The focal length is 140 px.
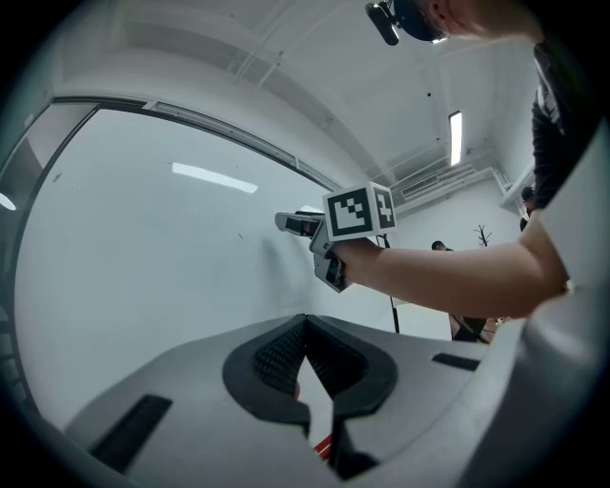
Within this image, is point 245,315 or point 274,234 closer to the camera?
point 245,315

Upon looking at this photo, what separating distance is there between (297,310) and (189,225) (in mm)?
257

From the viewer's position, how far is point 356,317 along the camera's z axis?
16.65 inches

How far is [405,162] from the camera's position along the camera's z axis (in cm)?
247.7

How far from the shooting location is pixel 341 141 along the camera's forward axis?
2064mm

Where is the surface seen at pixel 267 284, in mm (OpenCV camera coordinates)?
(-71, 76, 259)

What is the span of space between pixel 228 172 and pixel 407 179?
13.007 feet

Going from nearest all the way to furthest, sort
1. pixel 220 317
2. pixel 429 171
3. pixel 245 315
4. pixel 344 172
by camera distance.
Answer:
pixel 220 317 → pixel 245 315 → pixel 344 172 → pixel 429 171

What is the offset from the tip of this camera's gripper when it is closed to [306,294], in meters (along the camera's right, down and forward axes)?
(-0.005, 0.060, 0.206)

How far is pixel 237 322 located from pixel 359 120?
264.9 centimetres

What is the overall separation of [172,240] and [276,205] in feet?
0.746

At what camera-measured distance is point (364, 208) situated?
0.504 ft

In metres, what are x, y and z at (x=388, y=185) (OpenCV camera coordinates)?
(2.057, -1.456, 3.123)

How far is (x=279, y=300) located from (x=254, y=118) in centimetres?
138.2

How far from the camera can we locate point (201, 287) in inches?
7.19

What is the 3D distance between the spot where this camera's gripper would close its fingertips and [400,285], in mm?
119

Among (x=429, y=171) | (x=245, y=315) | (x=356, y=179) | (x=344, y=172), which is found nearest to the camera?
(x=245, y=315)

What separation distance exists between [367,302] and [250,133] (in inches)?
48.92

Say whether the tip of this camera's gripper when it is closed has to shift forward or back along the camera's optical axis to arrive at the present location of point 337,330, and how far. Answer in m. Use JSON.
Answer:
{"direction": "back", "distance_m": 0.029}

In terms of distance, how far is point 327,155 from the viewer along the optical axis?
161.2 cm

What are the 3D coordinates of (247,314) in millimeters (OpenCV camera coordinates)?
(-96, 117, 217)

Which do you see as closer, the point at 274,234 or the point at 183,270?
the point at 183,270

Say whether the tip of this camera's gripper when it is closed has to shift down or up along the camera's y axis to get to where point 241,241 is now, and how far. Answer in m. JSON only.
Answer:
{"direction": "up", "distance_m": 0.058}

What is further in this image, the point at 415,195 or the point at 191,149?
the point at 415,195

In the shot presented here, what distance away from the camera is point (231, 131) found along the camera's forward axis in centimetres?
76.7

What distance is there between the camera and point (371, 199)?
0.486 feet

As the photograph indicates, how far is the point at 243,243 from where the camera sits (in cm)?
25.1
